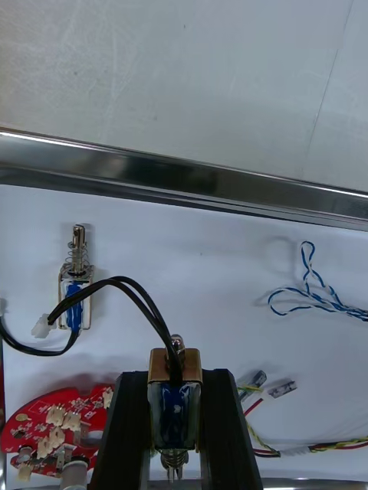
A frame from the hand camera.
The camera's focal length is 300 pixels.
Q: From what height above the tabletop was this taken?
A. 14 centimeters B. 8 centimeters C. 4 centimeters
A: A
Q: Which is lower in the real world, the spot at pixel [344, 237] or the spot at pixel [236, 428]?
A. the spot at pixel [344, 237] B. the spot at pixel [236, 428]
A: A
